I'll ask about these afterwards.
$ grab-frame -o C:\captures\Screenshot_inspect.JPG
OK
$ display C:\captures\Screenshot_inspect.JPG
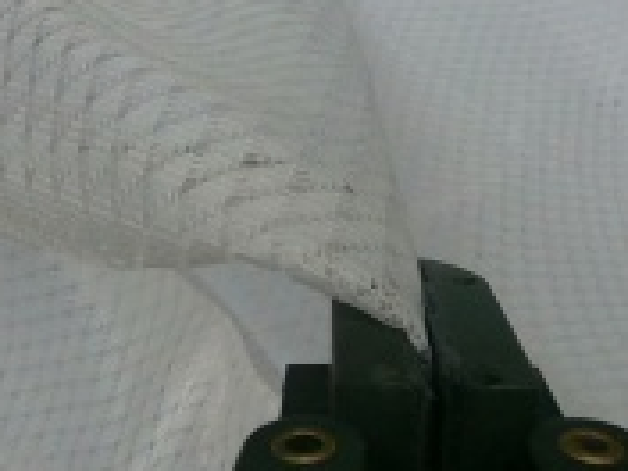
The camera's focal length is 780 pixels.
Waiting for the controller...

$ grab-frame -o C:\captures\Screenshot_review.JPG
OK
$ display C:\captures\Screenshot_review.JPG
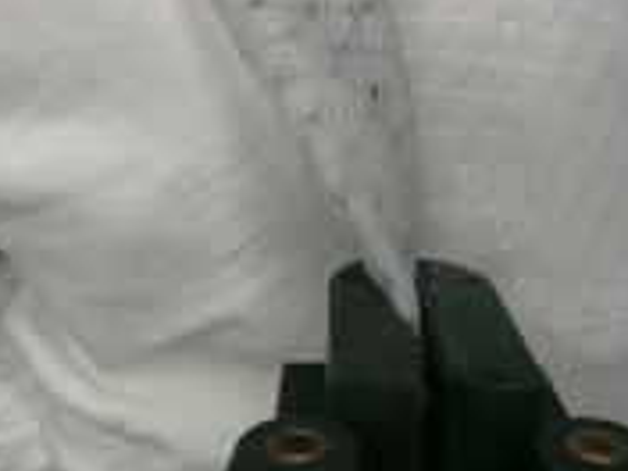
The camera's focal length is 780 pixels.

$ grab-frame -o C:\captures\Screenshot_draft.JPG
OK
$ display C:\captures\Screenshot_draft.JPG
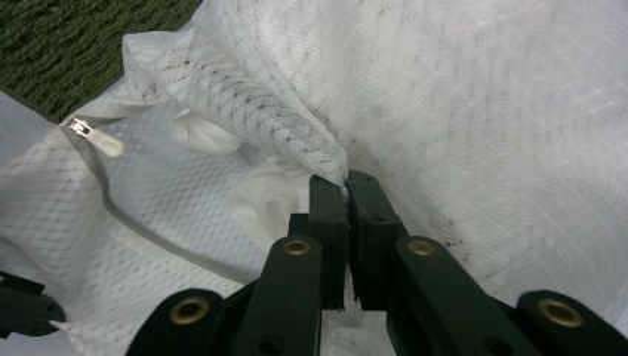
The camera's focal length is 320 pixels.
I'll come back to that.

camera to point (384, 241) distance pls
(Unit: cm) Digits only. 7.6
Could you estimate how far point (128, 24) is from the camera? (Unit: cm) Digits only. 24.5
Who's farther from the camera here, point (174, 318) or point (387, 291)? point (387, 291)
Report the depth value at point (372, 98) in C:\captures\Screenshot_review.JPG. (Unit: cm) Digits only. 11.1
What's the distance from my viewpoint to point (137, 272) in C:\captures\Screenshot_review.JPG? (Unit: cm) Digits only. 13.2
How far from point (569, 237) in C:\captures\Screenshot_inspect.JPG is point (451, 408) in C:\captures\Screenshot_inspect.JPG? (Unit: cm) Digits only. 17.6
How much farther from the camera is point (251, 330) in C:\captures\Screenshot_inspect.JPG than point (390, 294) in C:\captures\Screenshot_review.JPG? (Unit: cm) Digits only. 10.9
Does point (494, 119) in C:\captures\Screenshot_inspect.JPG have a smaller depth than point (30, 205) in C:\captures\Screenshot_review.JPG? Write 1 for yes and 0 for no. 0
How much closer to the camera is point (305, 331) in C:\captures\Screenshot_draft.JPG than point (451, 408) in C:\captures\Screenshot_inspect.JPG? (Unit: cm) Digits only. 2.9
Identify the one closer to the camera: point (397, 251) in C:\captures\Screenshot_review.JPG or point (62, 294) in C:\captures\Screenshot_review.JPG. point (397, 251) in C:\captures\Screenshot_review.JPG
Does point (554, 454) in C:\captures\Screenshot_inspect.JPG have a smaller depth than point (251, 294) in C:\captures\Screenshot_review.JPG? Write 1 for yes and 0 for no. 1
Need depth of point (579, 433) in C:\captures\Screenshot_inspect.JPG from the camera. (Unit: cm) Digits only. 7.3
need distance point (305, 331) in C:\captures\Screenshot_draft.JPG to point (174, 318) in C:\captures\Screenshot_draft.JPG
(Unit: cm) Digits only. 2.3
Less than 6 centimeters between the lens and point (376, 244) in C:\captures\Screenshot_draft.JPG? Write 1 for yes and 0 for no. 0
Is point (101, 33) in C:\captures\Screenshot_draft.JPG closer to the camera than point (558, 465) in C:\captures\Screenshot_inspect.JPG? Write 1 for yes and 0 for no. 0
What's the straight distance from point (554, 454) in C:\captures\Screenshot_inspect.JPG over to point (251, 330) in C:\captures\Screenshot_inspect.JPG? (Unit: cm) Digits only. 14.5
